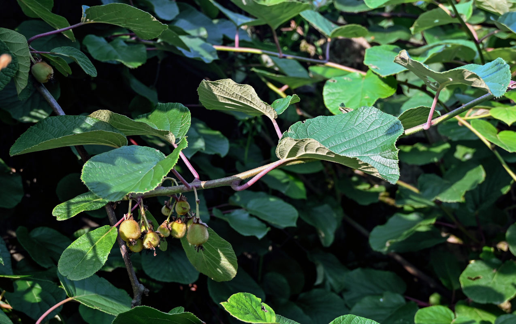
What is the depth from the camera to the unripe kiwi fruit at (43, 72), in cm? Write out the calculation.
Edge pixels: (34, 63), (49, 79)
Real size parallel to the image plane: about 4.3 cm
Size in the image = sqrt((49 - 34)^2 + (79 - 63)^2) = 22 px
Focal length: about 380 px
Depth = focal length * real size / size in the image = 380 * 4.3 / 22 = 74.3 cm
